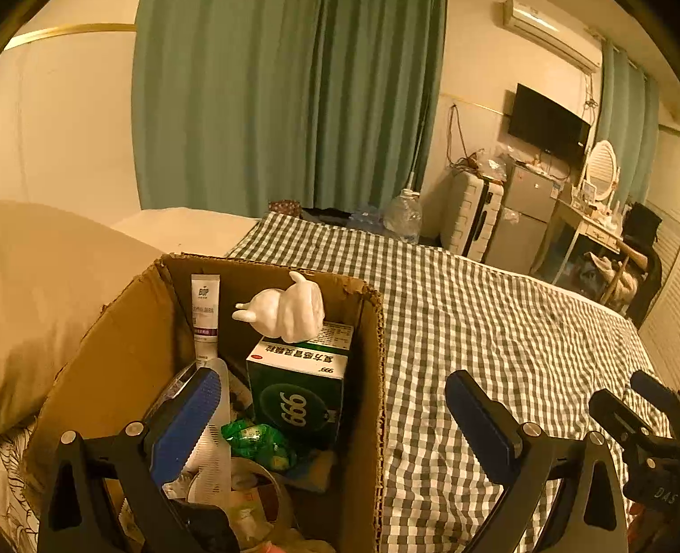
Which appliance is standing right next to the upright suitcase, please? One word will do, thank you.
Fridge
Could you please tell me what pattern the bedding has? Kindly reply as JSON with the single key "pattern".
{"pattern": "checked"}
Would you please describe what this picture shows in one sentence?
An open cardboard box of assorted small items sits on a bed in a room with green curtains, a suitcase, a small fridge, a wall-mounted TV and a dressing table, with dark gripper jaws in the foreground.
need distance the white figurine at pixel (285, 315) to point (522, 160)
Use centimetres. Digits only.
205.5
